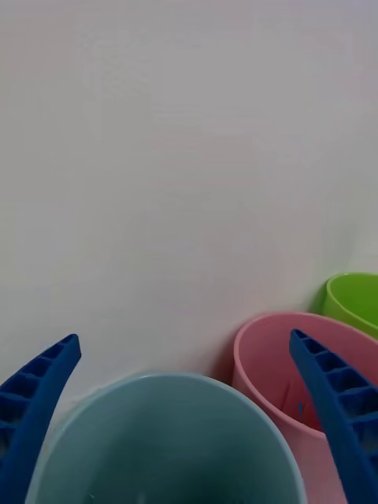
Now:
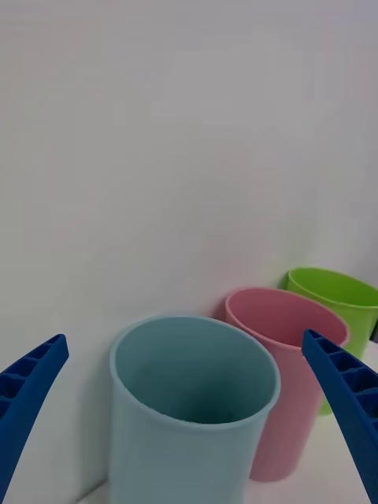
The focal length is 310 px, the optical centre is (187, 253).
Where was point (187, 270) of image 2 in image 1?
[172, 309]
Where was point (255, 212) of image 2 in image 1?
[277, 213]
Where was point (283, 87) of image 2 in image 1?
[321, 17]
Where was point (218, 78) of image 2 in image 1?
[203, 1]
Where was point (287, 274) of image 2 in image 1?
[324, 285]
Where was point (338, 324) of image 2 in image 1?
out of view
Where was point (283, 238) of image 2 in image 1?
[320, 241]
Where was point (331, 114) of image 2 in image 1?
out of view
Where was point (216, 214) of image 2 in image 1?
[214, 225]
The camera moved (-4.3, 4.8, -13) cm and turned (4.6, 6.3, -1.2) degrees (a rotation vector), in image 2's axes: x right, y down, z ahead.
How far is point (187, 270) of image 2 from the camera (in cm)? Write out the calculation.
Match in image 1: (172, 309)
Lens distortion: small
Without the rotation = (172, 309) rotated by (-4.6, -6.3, 1.2) degrees = (135, 335)
Parallax in y = 335 - 270 = 65 px
Pixels from centre = 335 - 253 = 82 px
Depth = (focal length * move down - pixels from centre * move ahead) / parallax = (310 * 4.8 - 82 * (-13)) / 65 = (1488 - (-1066)) / 65 = 2554 / 65 = 39.3 cm
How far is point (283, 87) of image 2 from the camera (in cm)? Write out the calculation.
Match in image 1: (321, 17)
Lens distortion: small
Without the rotation = (321, 17) rotated by (-4.6, -6.3, 1.2) degrees = (281, 64)
Parallax in y = 64 - 87 = -23 px
Pixels from centre = 64 - 253 = -189 px
Depth = (focal length * move down - pixels from centre * move ahead) / parallax = (310 * 4.8 - (-189) * (-13)) / (-23) = (1488 - 2457) / (-23) = -969 / (-23) = 42.1 cm
